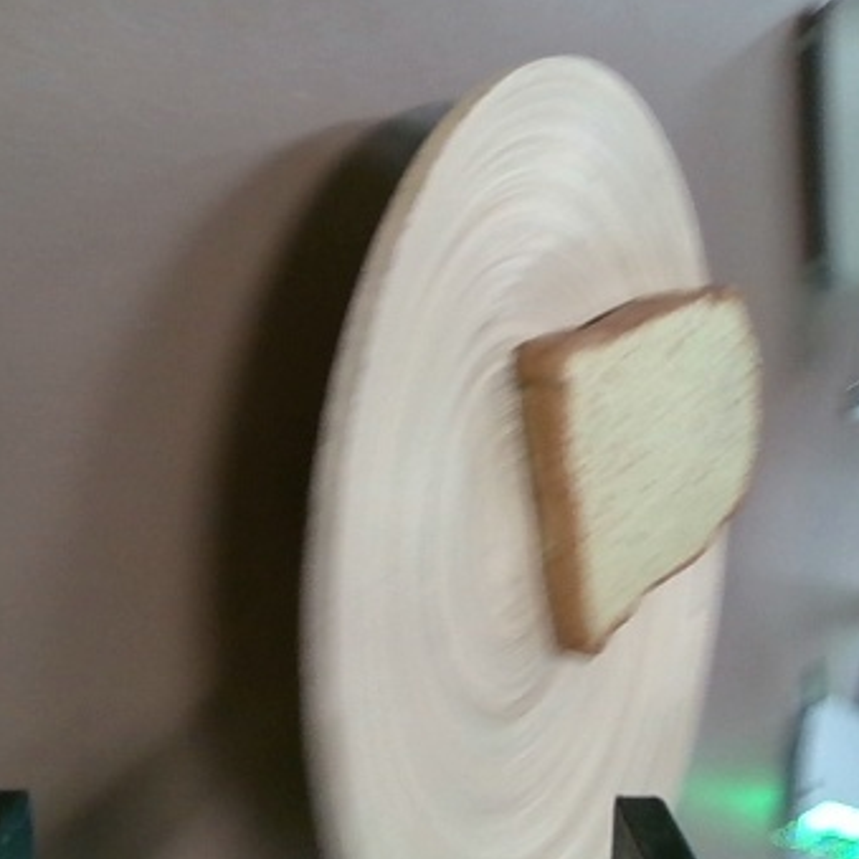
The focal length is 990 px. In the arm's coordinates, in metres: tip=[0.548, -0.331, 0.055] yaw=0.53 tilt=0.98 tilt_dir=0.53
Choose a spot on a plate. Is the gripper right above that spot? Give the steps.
Plate: at (454, 665)
Where the gripper would land: (96, 745)
Error right in the picture ≈ 0.110 m
Error up in the picture ≈ -0.011 m (as if seen from straight overhead; perspective puts the point's pixel above the landing spot)
Picture right, in the arm's axes = (cos(yaw), sin(yaw)) = (cos(0.53), sin(0.53)) = (0.863, 0.506)
Picture up, in the arm's axes = (-sin(yaw), cos(yaw)) = (-0.506, 0.863)
Move = error right * picture right + error up * picture up = 0.110 * (0.863, 0.506) + (-0.011) * (-0.506, 0.863) = (0.100, 0.046) m
New position = tip + move = (0.548, -0.331) + (0.100, 0.046) = (0.648, -0.285) m
Distance to move = sqrt(0.100^2 + 0.046^2) = 0.110 m
Lined up (within 0.02 m)? 0.110 >= 0.02, so no
